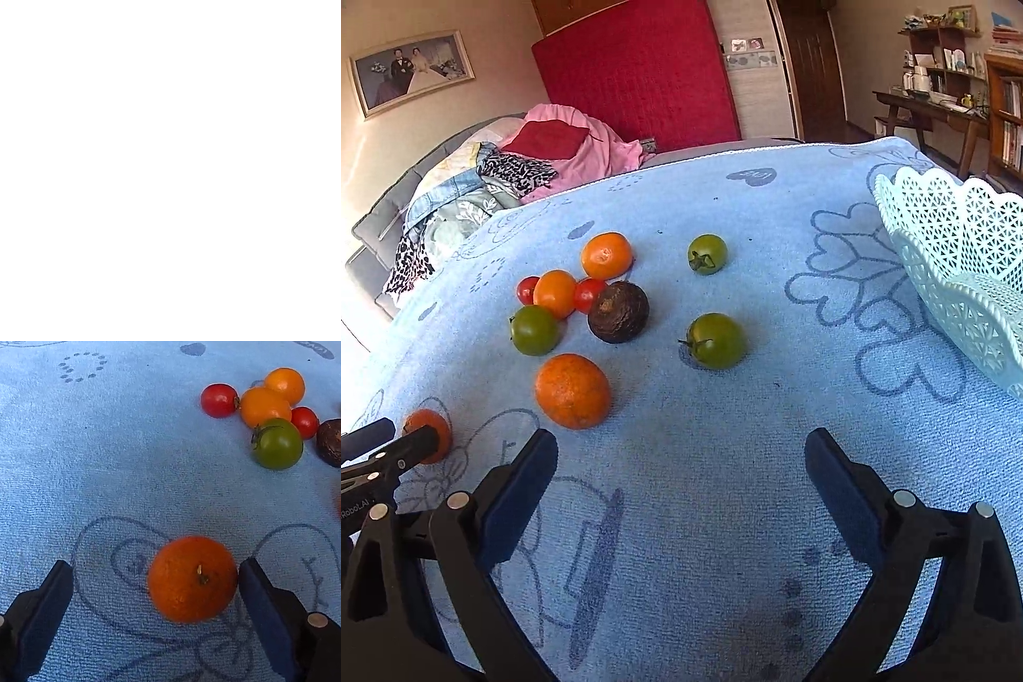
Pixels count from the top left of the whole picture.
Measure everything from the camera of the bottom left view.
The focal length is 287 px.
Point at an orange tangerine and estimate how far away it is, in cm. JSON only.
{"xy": [192, 578], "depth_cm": 10.7}
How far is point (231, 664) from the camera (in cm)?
11.0
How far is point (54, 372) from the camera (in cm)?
26.3
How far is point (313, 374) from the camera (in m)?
0.289
